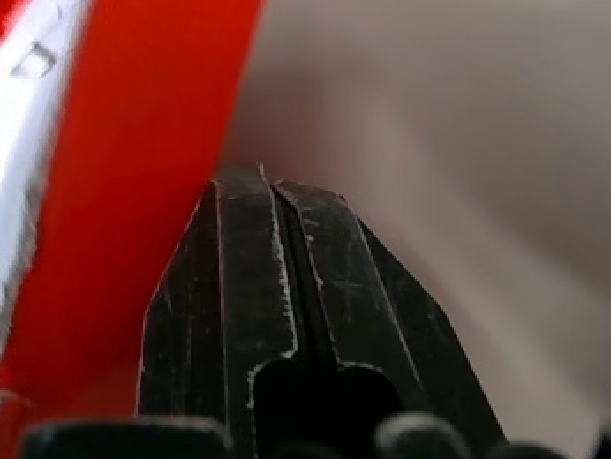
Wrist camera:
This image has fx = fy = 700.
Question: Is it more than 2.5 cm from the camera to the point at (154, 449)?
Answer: Yes

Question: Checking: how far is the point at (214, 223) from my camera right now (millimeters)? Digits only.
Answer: 79

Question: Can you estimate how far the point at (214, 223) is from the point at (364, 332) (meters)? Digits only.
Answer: 0.023

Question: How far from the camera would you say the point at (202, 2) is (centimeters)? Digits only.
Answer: 7.8

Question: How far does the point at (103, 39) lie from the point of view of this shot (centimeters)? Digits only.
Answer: 7.3

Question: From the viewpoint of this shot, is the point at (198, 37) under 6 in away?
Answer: Yes

